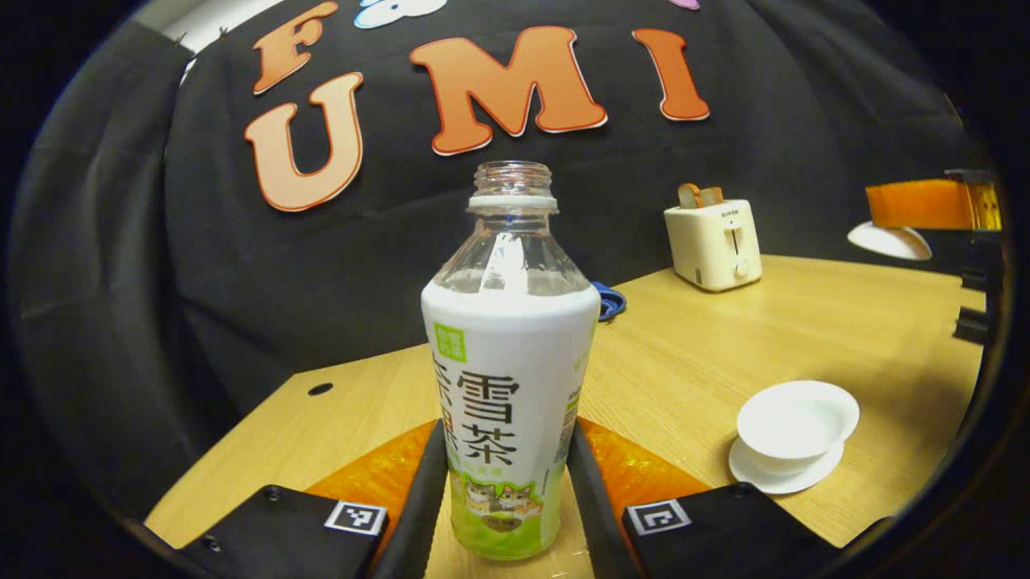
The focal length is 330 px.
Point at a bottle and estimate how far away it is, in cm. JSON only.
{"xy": [507, 298], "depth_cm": 8.7}
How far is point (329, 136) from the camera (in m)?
0.512
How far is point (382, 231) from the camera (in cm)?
55.9
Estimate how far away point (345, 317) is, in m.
0.591
